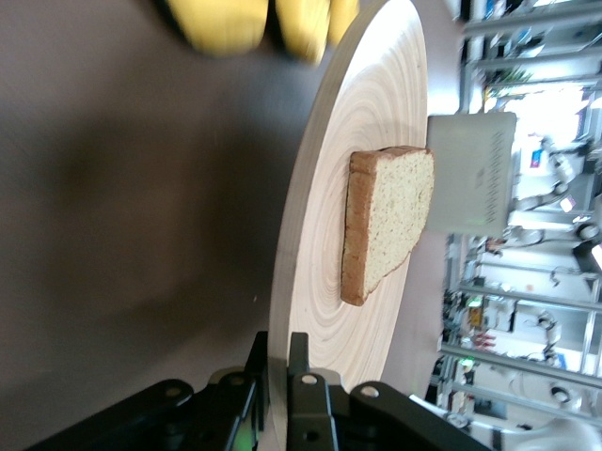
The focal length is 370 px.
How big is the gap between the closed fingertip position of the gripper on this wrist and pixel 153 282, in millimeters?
77

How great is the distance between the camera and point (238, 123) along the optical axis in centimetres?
23.0

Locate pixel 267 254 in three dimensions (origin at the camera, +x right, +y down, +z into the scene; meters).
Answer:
(-0.027, 0.018, 0.273)

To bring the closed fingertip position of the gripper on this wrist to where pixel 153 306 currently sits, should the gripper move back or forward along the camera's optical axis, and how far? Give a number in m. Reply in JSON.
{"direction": "forward", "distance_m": 0.020}

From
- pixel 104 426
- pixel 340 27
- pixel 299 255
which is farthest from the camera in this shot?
pixel 340 27

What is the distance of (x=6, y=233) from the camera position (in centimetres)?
12.5

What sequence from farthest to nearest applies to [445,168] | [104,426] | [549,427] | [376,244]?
[549,427] > [445,168] > [376,244] > [104,426]

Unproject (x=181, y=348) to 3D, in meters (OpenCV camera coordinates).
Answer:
(-0.069, 0.067, 0.204)

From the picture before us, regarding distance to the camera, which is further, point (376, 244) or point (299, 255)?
point (376, 244)

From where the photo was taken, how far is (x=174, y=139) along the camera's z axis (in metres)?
0.186

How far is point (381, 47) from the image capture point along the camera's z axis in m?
0.214

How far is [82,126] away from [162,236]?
6.3 centimetres

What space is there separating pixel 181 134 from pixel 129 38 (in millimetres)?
48

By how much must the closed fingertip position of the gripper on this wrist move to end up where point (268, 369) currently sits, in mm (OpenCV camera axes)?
(-3, -10, -29)

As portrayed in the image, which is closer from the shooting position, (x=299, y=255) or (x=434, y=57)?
(x=299, y=255)

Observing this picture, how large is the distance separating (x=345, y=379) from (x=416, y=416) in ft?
0.608

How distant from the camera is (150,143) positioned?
0.571 ft

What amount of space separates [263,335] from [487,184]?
0.646m

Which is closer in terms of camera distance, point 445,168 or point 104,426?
point 104,426

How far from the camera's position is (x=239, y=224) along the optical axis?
24.1cm

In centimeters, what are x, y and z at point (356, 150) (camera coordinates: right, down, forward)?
(3.1, -4.7, 21.7)

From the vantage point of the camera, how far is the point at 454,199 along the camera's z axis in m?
0.712

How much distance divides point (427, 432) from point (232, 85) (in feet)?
0.672

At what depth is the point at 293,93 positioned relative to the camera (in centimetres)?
28.7

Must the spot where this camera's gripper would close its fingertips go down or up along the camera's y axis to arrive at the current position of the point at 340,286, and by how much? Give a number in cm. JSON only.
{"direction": "up", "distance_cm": 2.6}

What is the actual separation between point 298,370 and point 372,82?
0.571ft

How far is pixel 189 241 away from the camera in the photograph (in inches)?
7.97
